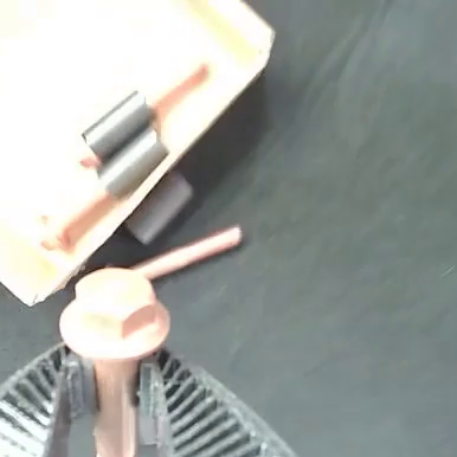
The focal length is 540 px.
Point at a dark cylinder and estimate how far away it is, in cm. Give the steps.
Pixel: (132, 115)
Edges: (91, 150), (147, 103)
Apparent size = √((147 - 91)² + (150 - 103)²) = 73 px
True size ≈ 3.4 cm
Distance = focal length × true size / apparent size = 540 × 3.4 / 73 = 25.2 cm
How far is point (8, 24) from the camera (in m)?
0.264
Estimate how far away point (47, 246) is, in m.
0.268
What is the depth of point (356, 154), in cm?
26.0
